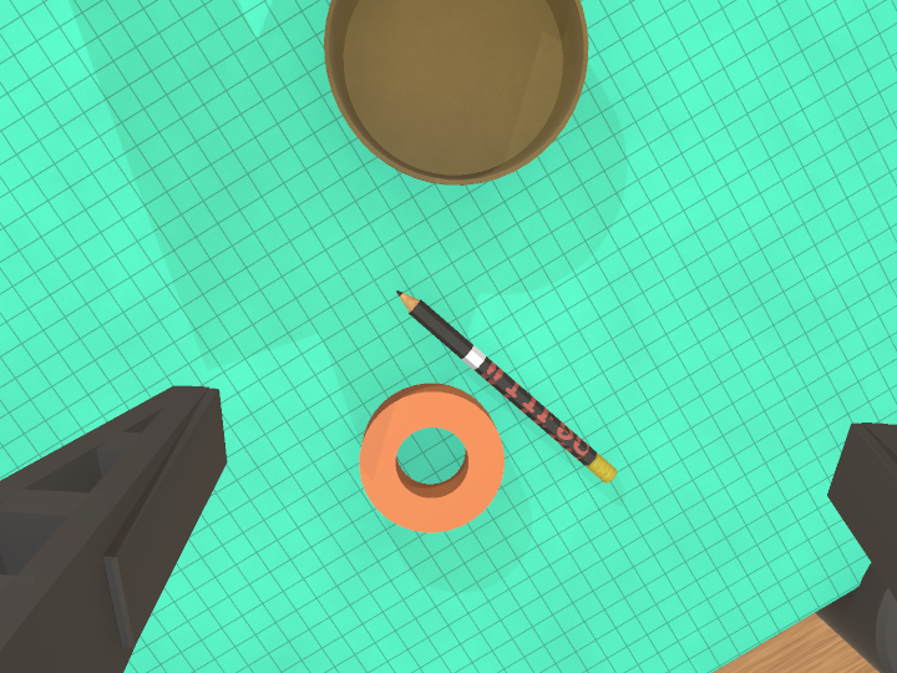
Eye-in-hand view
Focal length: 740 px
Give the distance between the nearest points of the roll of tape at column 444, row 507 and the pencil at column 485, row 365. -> 0.010 m.
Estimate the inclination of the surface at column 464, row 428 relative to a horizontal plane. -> 0°.
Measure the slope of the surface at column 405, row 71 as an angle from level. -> 0°.
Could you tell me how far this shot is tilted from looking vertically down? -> 8°.
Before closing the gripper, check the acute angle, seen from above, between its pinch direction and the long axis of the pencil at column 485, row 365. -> 38°.
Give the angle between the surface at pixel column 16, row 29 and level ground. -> 0°.
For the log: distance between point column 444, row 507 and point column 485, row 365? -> 0.065 m.
